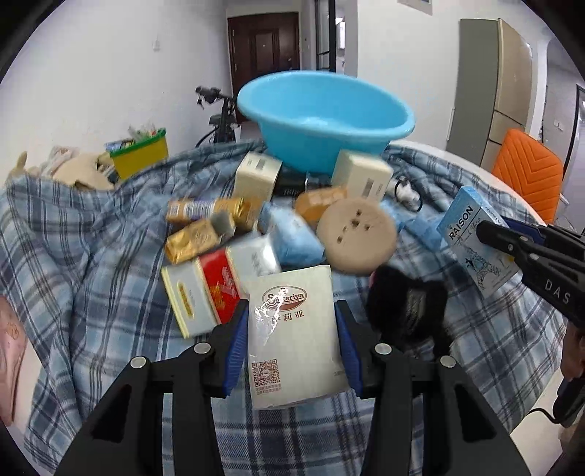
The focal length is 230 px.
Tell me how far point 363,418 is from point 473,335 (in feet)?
0.421

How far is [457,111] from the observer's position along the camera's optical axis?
4.097 feet

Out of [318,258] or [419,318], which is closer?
[419,318]

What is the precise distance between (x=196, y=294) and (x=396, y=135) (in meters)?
0.296

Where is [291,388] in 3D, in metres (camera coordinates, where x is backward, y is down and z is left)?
(-0.087, 0.064, 0.000)

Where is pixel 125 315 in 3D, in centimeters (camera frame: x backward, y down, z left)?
(-15.3, 6.1, 14.8)

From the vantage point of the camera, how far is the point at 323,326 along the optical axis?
0.105 m

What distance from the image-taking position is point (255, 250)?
0.550 feet

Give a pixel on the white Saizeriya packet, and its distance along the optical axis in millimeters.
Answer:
[294,337], 101 millimeters

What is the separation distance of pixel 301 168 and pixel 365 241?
0.196 metres

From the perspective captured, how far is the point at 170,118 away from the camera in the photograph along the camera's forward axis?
1107 millimetres

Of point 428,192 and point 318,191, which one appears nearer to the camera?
point 318,191

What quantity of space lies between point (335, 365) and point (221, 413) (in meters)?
0.094

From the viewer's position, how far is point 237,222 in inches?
7.84

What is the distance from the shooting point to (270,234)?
0.213 m

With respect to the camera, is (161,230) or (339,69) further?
(339,69)

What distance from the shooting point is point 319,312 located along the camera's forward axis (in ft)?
0.359

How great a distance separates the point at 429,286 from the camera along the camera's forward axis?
14.7cm
